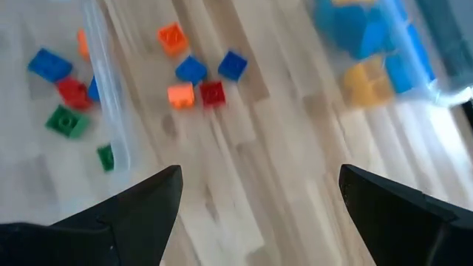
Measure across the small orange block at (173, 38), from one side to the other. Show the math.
Physical span ≈ 3.4 cm
Edges: (162, 45), (183, 33)
Span in pixels = √((183 − 162)² + (45 − 33)²) = 24 px
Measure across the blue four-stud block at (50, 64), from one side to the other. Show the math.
Physical span ≈ 3.1 cm
Edges: (44, 77), (56, 55)
Span in pixels = √((56 − 44)² + (77 − 55)²) = 25 px
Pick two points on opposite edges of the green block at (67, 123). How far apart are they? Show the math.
Physical span ≈ 3.0 cm
Edges: (62, 134), (73, 111)
Span in pixels = √((73 − 62)² + (134 − 111)²) = 25 px
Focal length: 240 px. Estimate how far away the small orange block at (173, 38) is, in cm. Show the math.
Depth = focal length × physical span / span in pixels = 240 × 3.4 / 24 = 34.0 cm
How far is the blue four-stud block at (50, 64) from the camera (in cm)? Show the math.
Depth = focal length × physical span / span in pixels = 240 × 3.1 / 25 = 29.8 cm
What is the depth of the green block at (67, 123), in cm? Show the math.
Depth = focal length × physical span / span in pixels = 240 × 3.0 / 25 = 28.8 cm
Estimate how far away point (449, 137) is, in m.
0.41
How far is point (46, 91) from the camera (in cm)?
30.8
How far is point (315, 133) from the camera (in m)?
0.37
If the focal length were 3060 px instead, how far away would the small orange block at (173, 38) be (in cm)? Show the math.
Depth = focal length × physical span / span in pixels = 3060 × 3.4 / 24 = 433.5 cm
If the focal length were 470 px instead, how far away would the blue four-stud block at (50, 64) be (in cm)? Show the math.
Depth = focal length × physical span / span in pixels = 470 × 3.1 / 25 = 58.3 cm
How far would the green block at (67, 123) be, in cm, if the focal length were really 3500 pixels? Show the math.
Depth = focal length × physical span / span in pixels = 3500 × 3.0 / 25 = 420.0 cm
